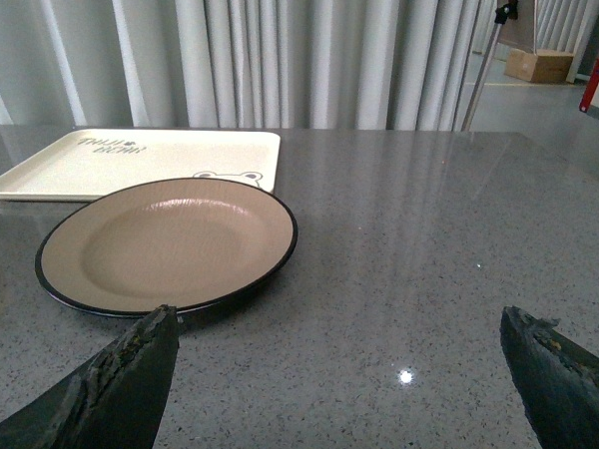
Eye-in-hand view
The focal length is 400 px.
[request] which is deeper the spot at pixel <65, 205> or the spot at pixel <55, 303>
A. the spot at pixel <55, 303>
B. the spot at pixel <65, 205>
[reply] B
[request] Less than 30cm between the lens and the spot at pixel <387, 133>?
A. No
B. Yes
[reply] A
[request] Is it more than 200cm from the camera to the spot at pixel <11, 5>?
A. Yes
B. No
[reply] B
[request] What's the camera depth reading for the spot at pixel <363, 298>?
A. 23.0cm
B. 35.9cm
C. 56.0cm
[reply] B
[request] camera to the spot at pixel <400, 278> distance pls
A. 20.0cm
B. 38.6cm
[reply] B
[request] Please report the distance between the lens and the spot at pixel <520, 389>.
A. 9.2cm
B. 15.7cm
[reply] A
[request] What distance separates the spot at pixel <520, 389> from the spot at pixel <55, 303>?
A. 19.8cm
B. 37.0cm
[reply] B
